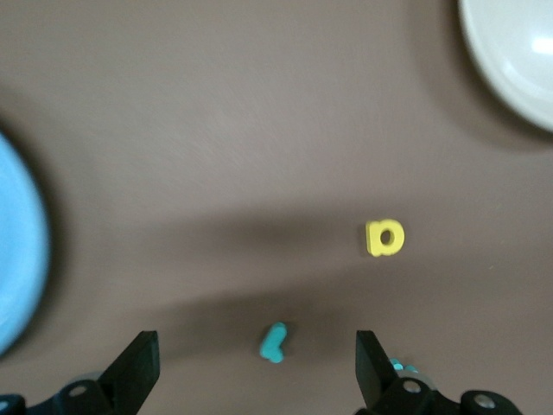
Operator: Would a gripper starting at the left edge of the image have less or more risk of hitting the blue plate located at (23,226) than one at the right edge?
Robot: more
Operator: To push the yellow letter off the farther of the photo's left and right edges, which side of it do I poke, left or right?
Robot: right
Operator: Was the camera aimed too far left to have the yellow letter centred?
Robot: yes
